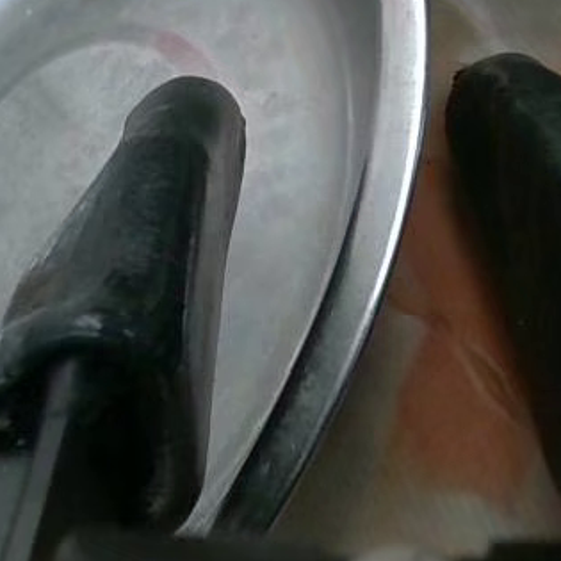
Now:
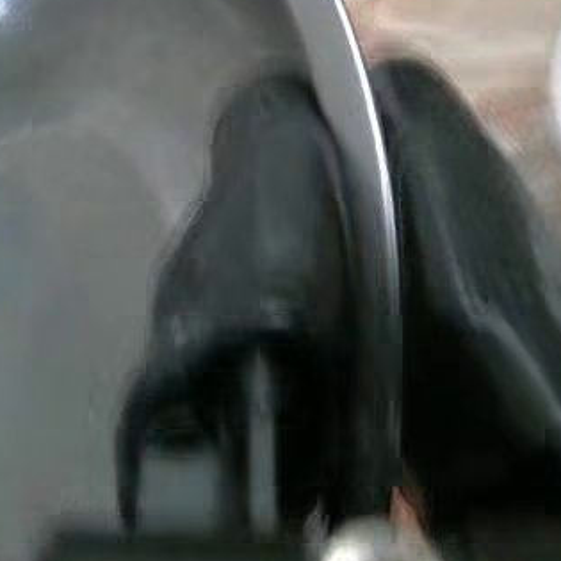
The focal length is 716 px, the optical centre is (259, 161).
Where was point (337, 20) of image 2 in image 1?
moved
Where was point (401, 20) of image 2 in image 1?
out of view
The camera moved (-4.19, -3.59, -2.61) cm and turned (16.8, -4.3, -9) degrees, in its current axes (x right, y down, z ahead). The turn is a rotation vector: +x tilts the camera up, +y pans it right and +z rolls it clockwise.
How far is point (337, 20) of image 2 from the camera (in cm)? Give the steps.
Match in image 1: it moved, so can't triangulate
Depth ~ 7.7 cm
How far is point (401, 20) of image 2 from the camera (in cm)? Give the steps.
Match in image 1: out of view, so can't triangulate
Depth ~ 27.8 cm
